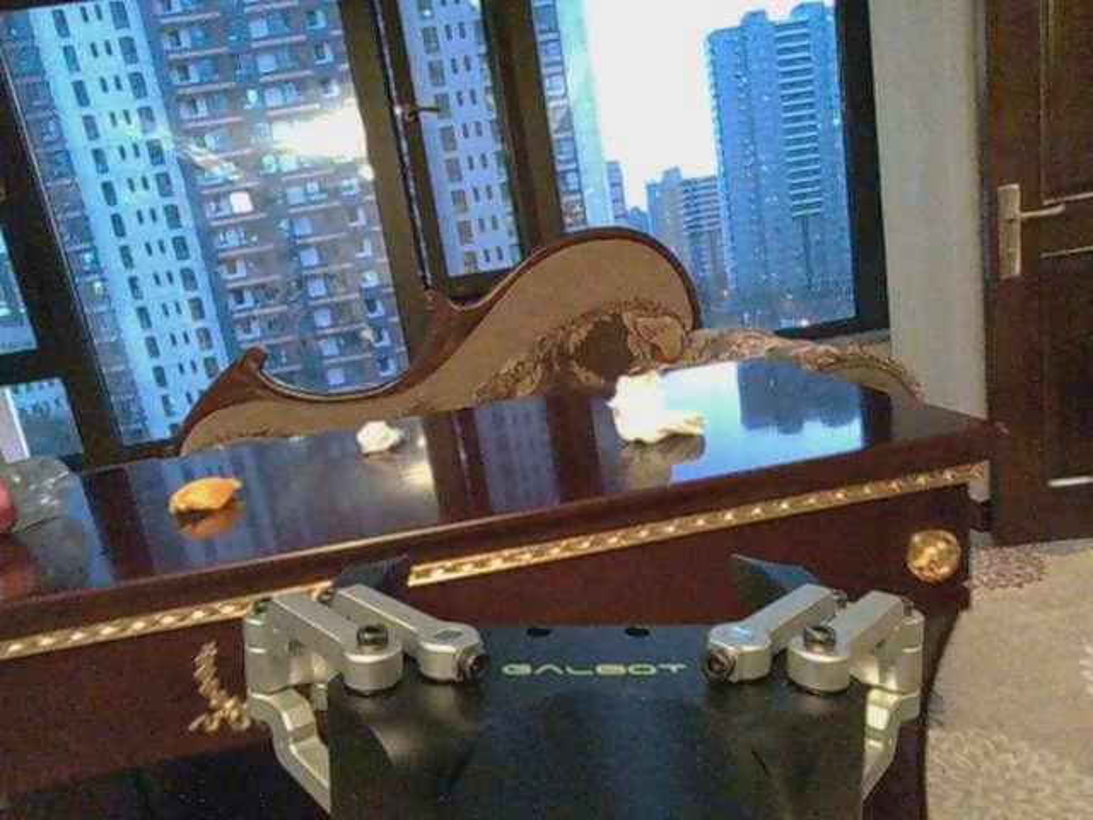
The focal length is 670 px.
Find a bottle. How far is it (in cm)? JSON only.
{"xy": [36, 486], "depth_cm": 61.6}
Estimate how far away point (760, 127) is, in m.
2.56
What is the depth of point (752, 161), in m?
2.58
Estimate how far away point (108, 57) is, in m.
2.23
